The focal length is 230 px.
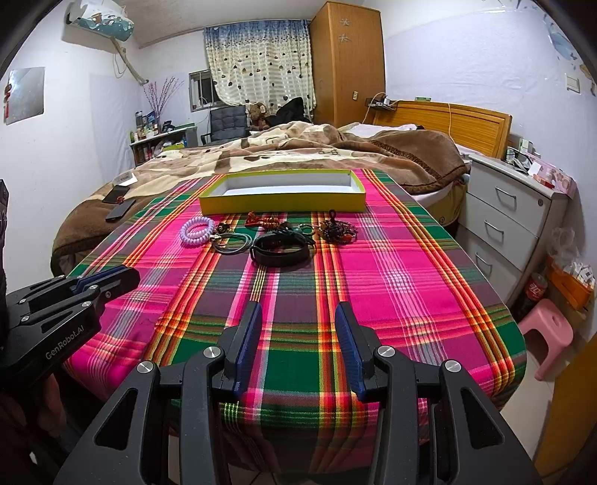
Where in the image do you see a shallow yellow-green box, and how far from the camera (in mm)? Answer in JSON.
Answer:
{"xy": [284, 203], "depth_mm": 360}

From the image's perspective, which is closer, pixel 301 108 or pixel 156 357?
pixel 156 357

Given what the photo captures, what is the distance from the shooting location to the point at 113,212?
60.1cm

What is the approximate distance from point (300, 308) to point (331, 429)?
10.8cm

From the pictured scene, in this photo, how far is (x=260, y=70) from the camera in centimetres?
211.2

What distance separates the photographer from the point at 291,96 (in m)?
2.380

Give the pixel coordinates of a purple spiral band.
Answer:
(197, 231)

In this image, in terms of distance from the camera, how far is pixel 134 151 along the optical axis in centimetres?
199.4

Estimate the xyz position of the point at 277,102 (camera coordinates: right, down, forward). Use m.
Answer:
(-0.240, -1.824, 2.402)

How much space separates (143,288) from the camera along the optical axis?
0.728 ft

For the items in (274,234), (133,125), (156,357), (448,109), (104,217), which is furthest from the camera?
(133,125)

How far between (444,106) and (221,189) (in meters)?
1.524

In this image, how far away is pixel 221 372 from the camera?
7.0 centimetres

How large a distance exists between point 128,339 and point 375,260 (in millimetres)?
275

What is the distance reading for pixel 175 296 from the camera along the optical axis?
0.696 ft

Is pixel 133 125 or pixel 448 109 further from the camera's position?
pixel 133 125

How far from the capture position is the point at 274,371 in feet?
0.483

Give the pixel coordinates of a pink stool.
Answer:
[549,336]

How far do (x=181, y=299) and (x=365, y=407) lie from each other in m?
0.192

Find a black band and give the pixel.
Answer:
(282, 250)

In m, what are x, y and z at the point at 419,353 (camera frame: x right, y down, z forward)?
(0.095, 0.080, 0.147)
